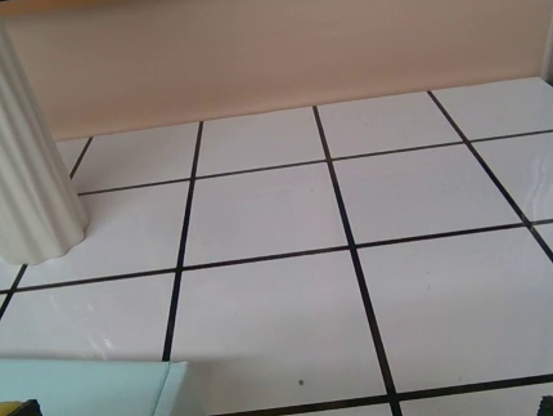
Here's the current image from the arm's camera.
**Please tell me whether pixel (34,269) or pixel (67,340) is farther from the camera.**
pixel (34,269)

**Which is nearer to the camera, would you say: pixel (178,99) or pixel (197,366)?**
pixel (197,366)

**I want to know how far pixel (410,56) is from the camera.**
about 46.8 centimetres

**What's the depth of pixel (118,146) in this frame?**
about 43.4 centimetres

